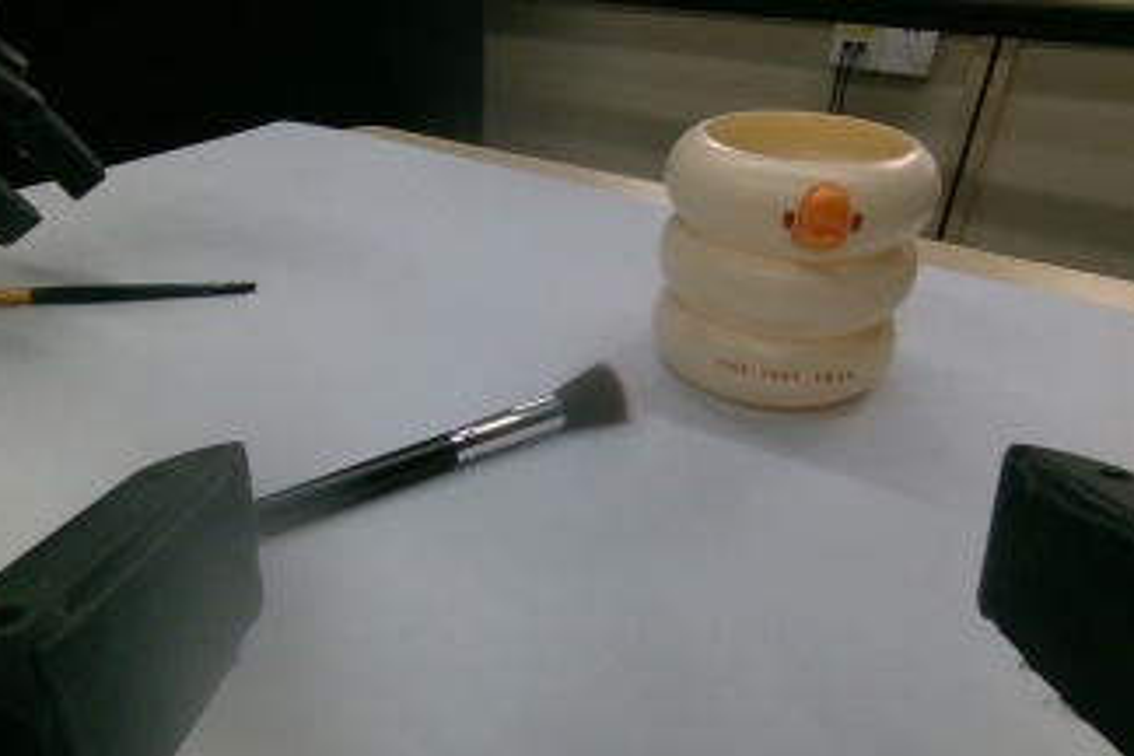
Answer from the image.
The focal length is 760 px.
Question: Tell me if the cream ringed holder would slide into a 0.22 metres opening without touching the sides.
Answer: Yes.

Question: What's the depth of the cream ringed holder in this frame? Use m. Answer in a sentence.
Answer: The camera is separated from the cream ringed holder by 0.268 metres.

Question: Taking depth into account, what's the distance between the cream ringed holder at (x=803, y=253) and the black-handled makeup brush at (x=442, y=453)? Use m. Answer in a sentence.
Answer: The distance separating the cream ringed holder and the black-handled makeup brush is roughly 0.146 metres.

